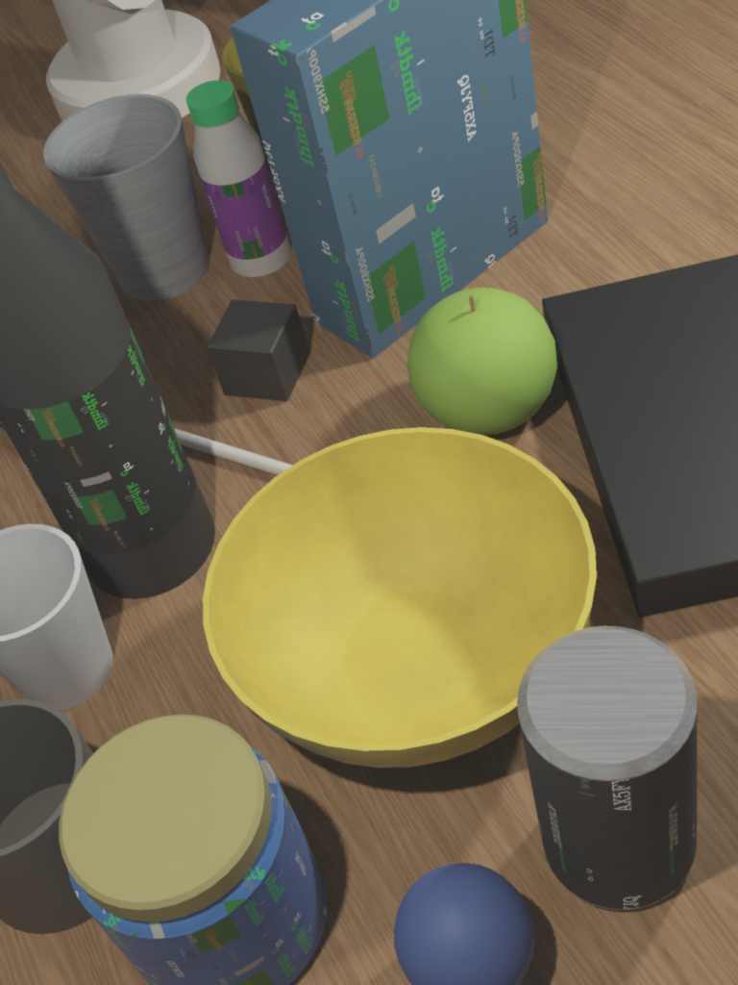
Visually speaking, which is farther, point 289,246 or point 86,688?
point 289,246

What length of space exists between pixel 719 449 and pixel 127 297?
421 millimetres

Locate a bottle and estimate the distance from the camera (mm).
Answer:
[236,182], 823 mm

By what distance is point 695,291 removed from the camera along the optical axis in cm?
75.0

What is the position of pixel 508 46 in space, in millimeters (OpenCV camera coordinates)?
(80, -254, 753)

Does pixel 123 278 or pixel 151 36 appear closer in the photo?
pixel 123 278

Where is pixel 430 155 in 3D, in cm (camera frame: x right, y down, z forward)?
(3.5, -19.2, 75.2)

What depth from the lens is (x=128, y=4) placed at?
94.6 cm

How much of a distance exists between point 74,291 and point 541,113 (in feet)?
1.554

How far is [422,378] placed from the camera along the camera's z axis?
28.04 inches

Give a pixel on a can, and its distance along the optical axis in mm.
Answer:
(612,764), 469 mm

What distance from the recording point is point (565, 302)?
76.4cm

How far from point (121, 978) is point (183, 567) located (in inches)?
8.60

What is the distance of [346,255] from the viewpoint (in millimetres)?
746

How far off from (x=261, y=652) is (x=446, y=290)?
28.9cm

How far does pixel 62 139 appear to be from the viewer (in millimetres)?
842

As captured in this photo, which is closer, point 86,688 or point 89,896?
point 89,896

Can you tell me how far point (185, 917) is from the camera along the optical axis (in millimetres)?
493

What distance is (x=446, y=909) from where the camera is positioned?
0.514m
